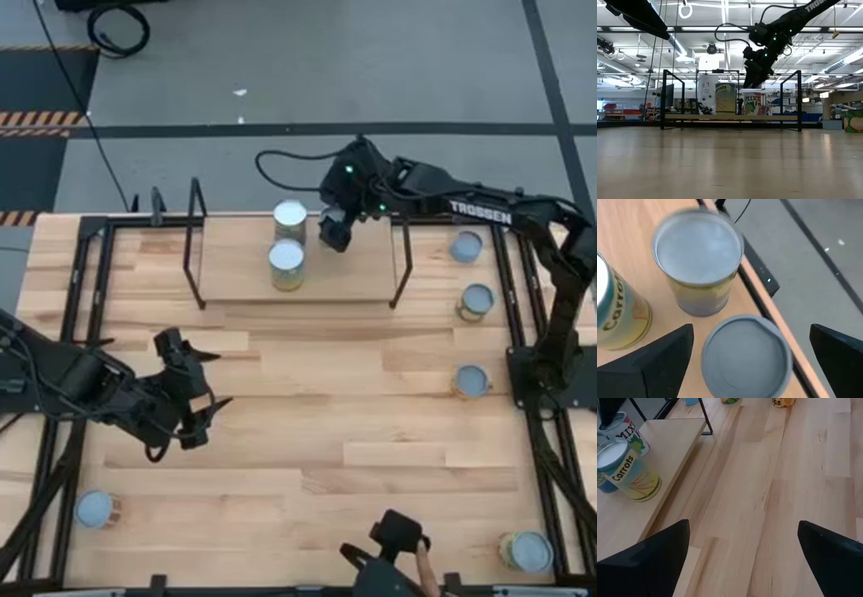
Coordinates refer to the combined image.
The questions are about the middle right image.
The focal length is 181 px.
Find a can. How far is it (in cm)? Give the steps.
Location: (746, 356)
Opposite edges: (701, 356), (791, 356)
Size in pixels = 791 - 701 = 90 px
True size ≈ 6.5 cm
Depth = focal length × true size / size in pixels = 181 × 6.5 / 90 = 13.1 cm
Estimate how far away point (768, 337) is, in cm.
13.5
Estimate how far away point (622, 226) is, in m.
0.240
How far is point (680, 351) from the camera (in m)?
0.086
